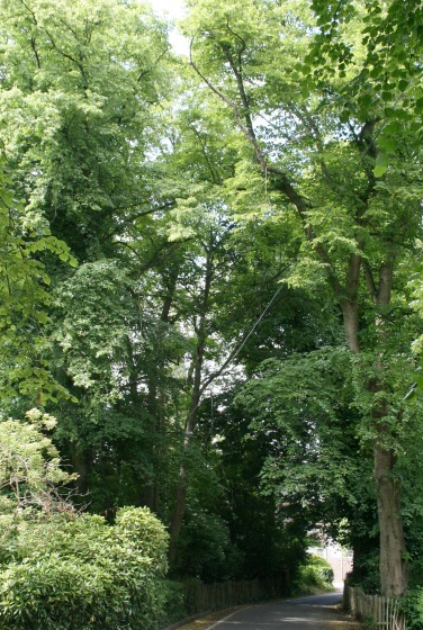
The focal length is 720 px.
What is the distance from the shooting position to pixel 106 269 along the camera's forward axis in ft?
59.5

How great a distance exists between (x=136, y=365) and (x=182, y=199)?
4.97 meters

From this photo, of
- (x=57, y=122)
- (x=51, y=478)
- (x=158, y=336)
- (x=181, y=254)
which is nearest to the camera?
(x=51, y=478)

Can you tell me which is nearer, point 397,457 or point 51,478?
point 51,478

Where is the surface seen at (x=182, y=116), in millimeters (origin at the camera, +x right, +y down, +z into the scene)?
(-955, -6627, 24092)

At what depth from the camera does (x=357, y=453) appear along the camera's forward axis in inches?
795

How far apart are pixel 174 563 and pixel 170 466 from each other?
4027mm

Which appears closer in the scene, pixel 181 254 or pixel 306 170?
pixel 306 170

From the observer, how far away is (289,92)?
1875cm

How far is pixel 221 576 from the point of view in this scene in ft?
96.9

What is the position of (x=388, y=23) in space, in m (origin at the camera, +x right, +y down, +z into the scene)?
(1.26, -2.08, 5.13)

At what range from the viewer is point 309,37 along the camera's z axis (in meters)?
19.0

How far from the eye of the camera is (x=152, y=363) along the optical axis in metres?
21.4

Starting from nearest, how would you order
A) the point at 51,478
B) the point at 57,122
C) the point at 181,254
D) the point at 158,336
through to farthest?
the point at 51,478 < the point at 57,122 < the point at 158,336 < the point at 181,254

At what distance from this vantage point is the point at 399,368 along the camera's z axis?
17.0m

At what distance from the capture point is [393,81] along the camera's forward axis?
5.39 metres

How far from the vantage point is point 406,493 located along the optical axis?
19600mm

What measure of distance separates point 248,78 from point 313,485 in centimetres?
1154

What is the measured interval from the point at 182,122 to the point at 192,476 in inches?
461

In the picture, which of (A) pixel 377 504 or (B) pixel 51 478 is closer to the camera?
(B) pixel 51 478

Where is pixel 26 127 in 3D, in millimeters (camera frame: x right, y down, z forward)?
(-3875, -3925, 15155)

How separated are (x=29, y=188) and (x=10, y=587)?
9780 mm

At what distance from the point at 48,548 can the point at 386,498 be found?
29.2 ft
